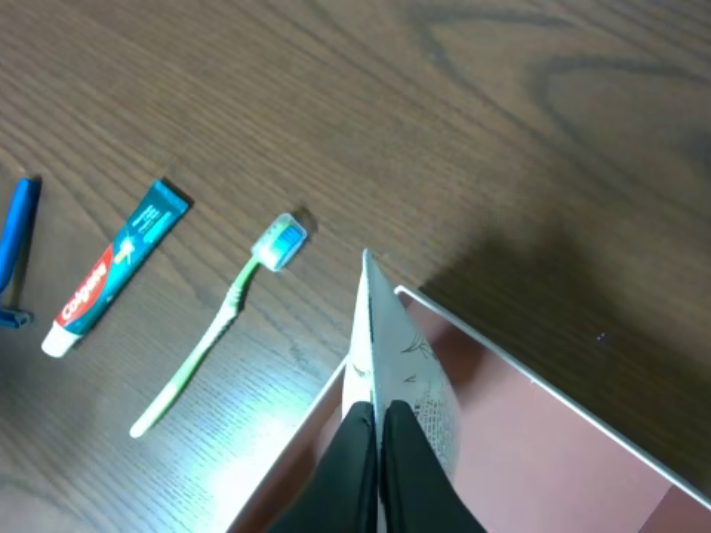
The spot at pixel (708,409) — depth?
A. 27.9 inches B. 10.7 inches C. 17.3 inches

B. 10.7 inches

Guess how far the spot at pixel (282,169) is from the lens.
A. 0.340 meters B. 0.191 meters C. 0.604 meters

A. 0.340 meters

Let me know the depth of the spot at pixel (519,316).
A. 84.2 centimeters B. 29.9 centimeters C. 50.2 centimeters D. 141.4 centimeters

B. 29.9 centimeters

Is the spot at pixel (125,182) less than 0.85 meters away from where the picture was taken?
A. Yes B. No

A. Yes

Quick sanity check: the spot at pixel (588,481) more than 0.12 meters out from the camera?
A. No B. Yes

B. Yes

